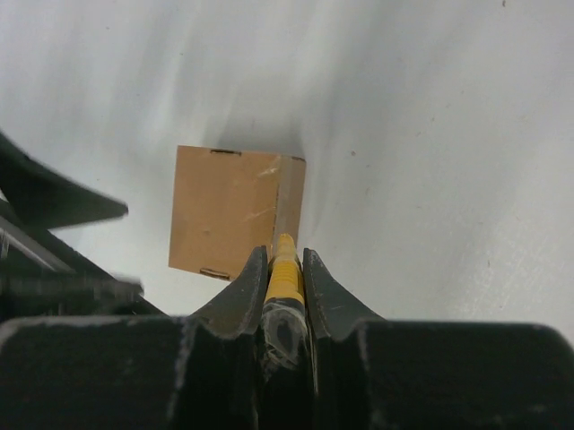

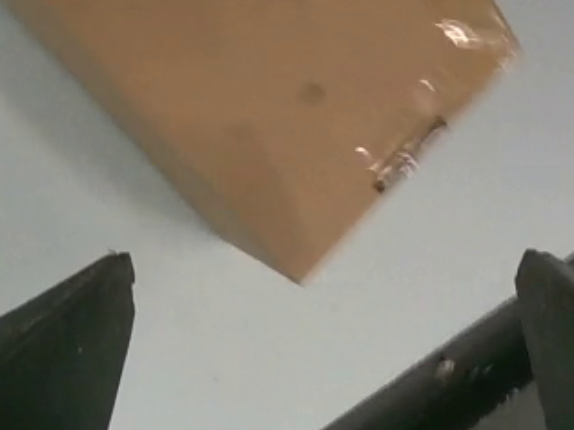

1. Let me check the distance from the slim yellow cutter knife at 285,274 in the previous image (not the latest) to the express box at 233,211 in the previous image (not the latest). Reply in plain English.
From the slim yellow cutter knife at 285,274 in the previous image (not the latest) to the express box at 233,211 in the previous image (not the latest) it is 189 millimetres.
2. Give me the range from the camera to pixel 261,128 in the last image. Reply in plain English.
The estimated depth of pixel 261,128 in the last image from the camera is 189 millimetres.
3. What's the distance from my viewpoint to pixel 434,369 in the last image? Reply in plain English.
The depth of pixel 434,369 in the last image is 305 millimetres.
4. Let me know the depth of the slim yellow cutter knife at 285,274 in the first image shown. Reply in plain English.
The camera sees the slim yellow cutter knife at 285,274 in the first image shown at a depth of 113 millimetres.
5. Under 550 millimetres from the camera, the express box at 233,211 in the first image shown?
yes
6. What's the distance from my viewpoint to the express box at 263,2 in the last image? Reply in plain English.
The estimated depth of the express box at 263,2 in the last image from the camera is 183 millimetres.
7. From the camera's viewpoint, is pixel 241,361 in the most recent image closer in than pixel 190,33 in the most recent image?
no
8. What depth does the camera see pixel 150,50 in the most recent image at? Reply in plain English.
By my estimate, pixel 150,50 in the most recent image is 174 millimetres from the camera.
